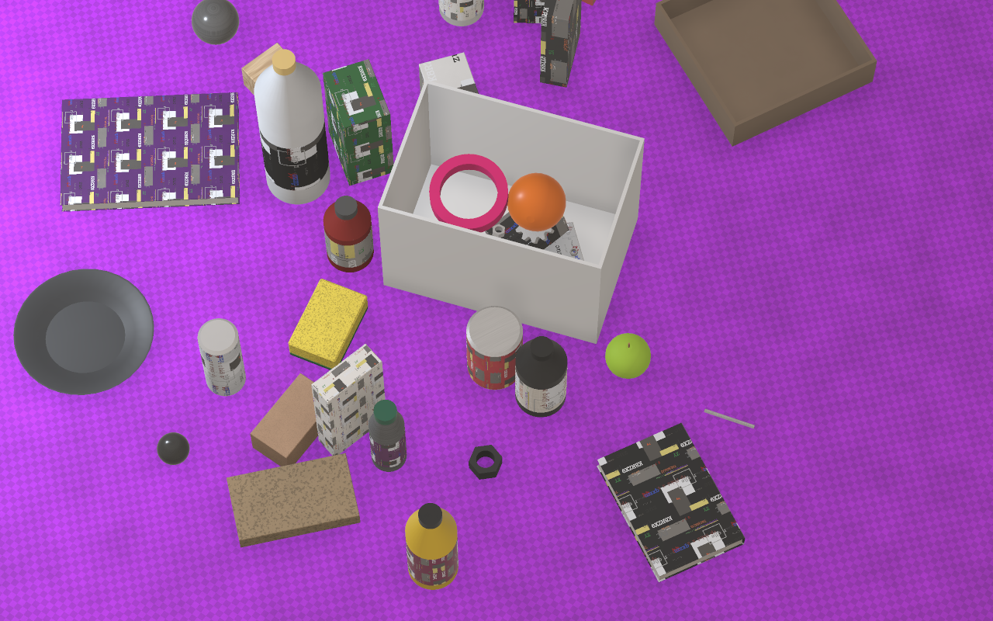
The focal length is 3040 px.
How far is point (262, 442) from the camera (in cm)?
395.4
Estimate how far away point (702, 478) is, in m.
3.956
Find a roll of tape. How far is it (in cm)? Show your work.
Location: (469, 164)
Opposite edges: (431, 180), (508, 201)
Span in pixels = sqrt((508 - 431)^2 + (201 - 180)^2) = 80 px
Actual span ≈ 10.4 cm
Distance = focal length * actual span / span in pixels = 3040 * 10.4 / 80 = 395.2 cm
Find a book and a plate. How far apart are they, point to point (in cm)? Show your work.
Book: at (150, 151), depth ≈ 417.7 cm
Plate: at (83, 331), depth ≈ 407.2 cm
Difference across the image ≈ 25.9 cm
Depth difference = 417.7 - 407.2 = 10.5 cm
Distance = sqrt(difference across the image^2 + depth difference^2) = sqrt(25.9^2 + 10.5^2) = 27.9 cm
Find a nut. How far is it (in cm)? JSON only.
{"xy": [482, 453], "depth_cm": 398.4}
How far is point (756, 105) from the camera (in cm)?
422.7
